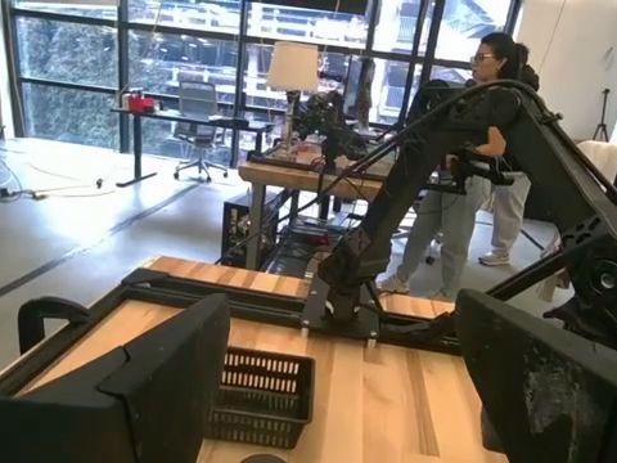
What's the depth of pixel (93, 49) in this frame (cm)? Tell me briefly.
Pixel (93, 49) has a depth from the camera of 457.7 cm.

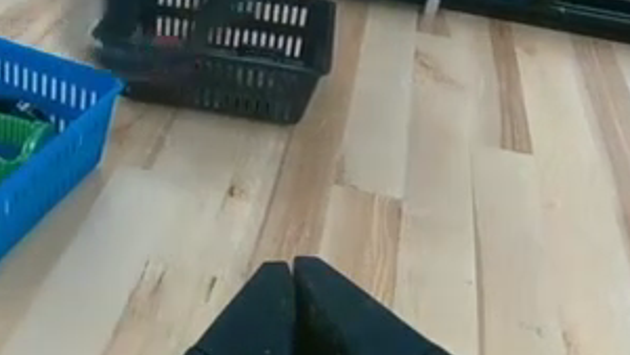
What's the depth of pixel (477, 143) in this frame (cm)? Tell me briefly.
Pixel (477, 143) has a depth from the camera of 49.3 cm.

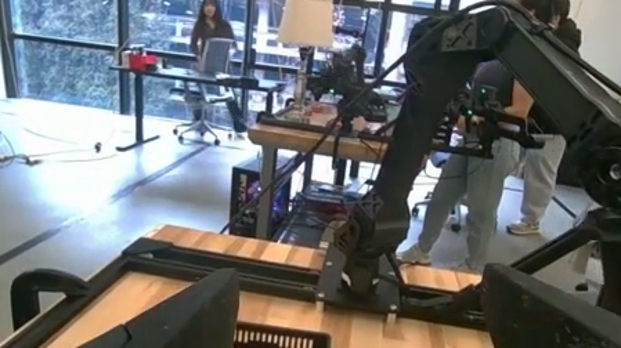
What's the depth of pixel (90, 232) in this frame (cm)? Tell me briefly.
Pixel (90, 232) has a depth from the camera of 269.4 cm.

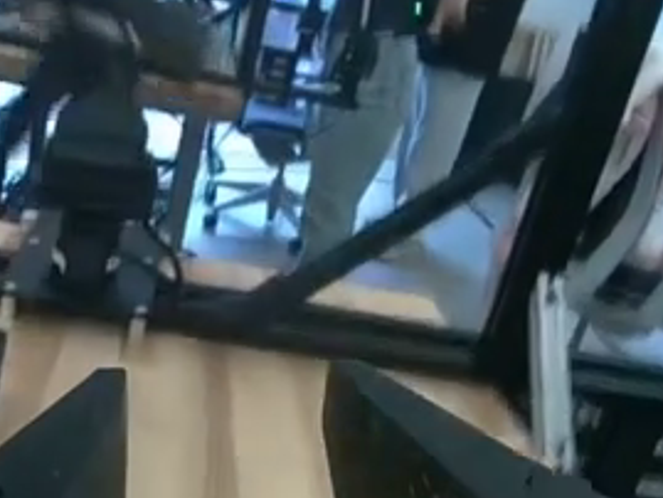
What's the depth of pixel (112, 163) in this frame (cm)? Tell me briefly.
Pixel (112, 163) has a depth from the camera of 59.5 cm.

